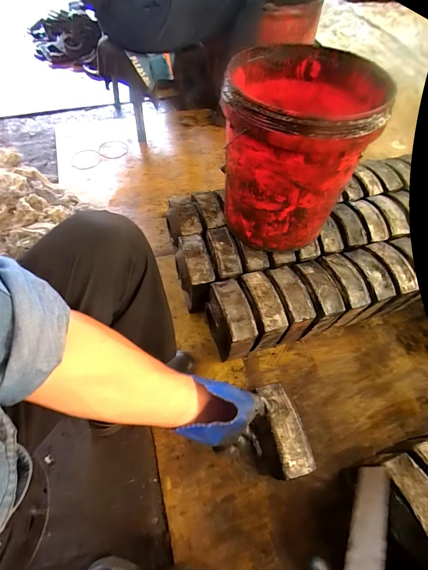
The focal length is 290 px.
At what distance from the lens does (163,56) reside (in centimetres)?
108.1

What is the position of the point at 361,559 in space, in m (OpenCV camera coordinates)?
(0.161, 0.301, 0.313)

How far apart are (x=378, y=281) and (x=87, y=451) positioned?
2.630ft

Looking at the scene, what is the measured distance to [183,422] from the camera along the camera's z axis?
1.204ft

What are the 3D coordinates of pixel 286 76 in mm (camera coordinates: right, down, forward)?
(166, -476, 653)

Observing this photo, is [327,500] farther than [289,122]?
Yes

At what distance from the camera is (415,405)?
2.428 feet

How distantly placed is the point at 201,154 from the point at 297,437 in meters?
1.15

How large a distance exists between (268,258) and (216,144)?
0.80 meters

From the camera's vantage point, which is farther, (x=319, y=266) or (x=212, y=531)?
(x=319, y=266)

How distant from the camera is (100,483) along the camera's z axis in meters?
0.62

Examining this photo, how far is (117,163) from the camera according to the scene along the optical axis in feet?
3.97

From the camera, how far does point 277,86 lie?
670 mm

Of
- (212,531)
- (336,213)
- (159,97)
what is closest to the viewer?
(212,531)

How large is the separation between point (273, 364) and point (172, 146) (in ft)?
3.43

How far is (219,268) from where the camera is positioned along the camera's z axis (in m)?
0.73

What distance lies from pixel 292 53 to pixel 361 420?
0.86 metres

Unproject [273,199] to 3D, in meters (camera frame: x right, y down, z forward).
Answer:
(0.123, -0.177, 0.593)

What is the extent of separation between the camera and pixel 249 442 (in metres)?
0.54

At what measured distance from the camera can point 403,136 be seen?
1521 mm

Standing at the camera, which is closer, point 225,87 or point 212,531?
point 225,87

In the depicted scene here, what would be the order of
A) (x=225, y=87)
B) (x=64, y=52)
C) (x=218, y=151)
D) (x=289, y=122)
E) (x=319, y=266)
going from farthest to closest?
(x=64, y=52) > (x=218, y=151) > (x=319, y=266) > (x=225, y=87) > (x=289, y=122)

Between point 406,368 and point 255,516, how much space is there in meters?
0.55
